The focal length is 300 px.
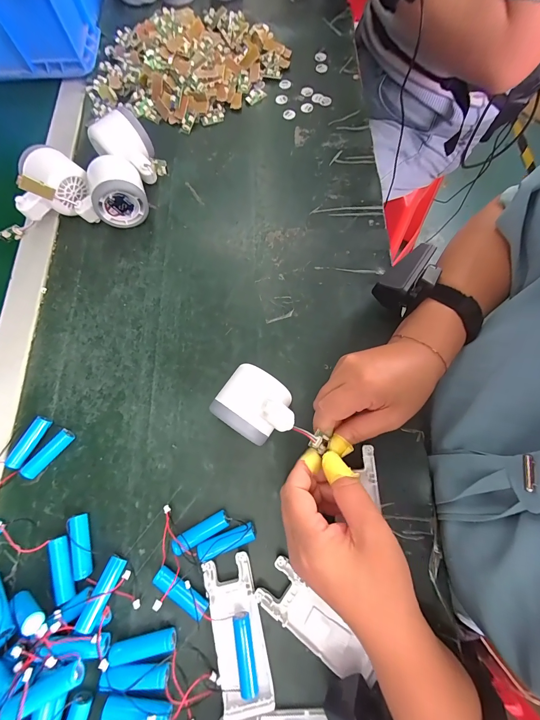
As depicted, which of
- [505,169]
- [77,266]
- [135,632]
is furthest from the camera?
[505,169]

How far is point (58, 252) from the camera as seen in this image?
1.195 ft

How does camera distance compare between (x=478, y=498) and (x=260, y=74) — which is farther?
(x=260, y=74)

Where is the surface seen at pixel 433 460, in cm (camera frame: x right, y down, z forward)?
(15.3, 9.5, 27.8)

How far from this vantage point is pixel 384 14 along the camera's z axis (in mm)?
475

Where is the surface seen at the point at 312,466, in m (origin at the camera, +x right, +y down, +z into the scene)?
(0.035, 0.087, 0.240)

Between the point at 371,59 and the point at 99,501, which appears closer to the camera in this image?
the point at 99,501

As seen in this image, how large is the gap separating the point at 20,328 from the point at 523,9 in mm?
713

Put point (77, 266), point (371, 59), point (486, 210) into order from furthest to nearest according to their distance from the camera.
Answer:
point (371, 59)
point (77, 266)
point (486, 210)

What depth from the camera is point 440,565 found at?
254 millimetres

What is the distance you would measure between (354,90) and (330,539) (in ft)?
1.82

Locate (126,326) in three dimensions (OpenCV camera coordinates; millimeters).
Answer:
(-161, -38, 333)

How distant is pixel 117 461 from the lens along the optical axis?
0.29 meters

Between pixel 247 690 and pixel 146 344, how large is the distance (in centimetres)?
31.0

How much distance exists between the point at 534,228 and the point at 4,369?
526 mm

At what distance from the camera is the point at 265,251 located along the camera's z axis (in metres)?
0.35

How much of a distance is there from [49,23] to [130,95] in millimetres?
112

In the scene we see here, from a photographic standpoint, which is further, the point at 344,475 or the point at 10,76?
the point at 10,76

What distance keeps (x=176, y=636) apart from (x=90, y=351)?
0.911 ft

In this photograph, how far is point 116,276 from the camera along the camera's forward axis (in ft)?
1.16

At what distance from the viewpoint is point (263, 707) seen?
0.735 feet

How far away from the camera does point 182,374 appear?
1.035ft

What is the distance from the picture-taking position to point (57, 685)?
210 millimetres
